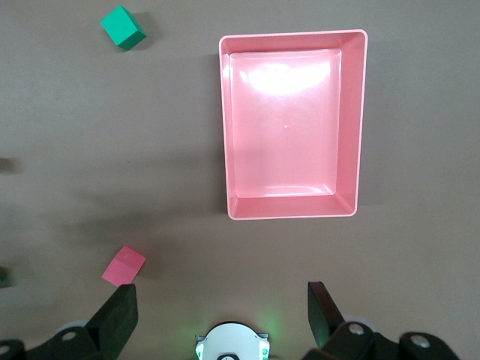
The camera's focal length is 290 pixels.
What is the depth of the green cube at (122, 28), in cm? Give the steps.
True size: about 5.4 cm
Edges: (111, 37), (135, 19)
Size in pixels = sqrt((135 - 111)^2 + (37 - 19)^2) = 30 px
Depth = focal length * true size / size in pixels = 290 * 5.4 / 30 = 52.2 cm
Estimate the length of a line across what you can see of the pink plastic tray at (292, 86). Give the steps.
True size: about 32.5 cm
Edges: (292, 33), (301, 217)
Size in pixels = sqrt((301 - 292)^2 + (217 - 33)^2) = 184 px
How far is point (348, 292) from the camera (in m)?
0.705
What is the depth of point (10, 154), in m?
0.626
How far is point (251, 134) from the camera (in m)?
0.607
